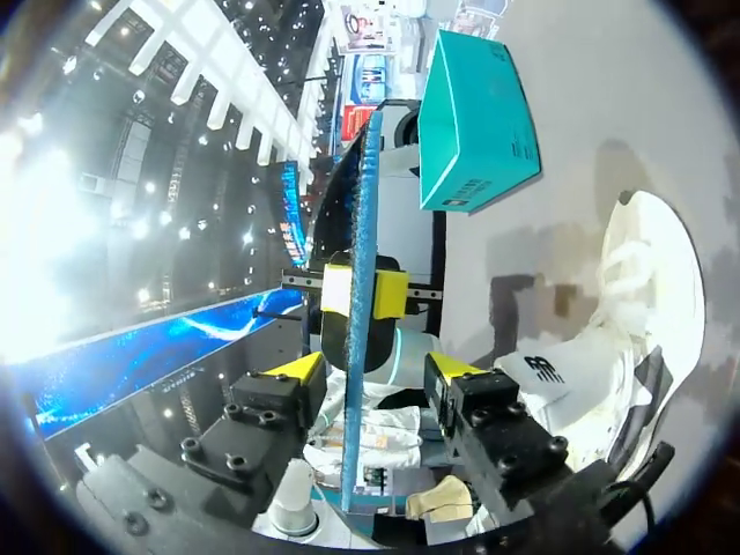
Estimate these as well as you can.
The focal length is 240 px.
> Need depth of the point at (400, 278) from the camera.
About 0.14 metres.
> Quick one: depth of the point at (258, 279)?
About 6.47 metres.
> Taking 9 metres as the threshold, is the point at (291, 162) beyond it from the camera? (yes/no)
No.
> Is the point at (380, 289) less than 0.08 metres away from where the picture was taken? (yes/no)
No.
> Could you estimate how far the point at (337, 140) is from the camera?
About 6.61 metres.
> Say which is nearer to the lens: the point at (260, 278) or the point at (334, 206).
The point at (334, 206).
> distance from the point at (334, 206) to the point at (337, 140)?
About 5.06 metres.
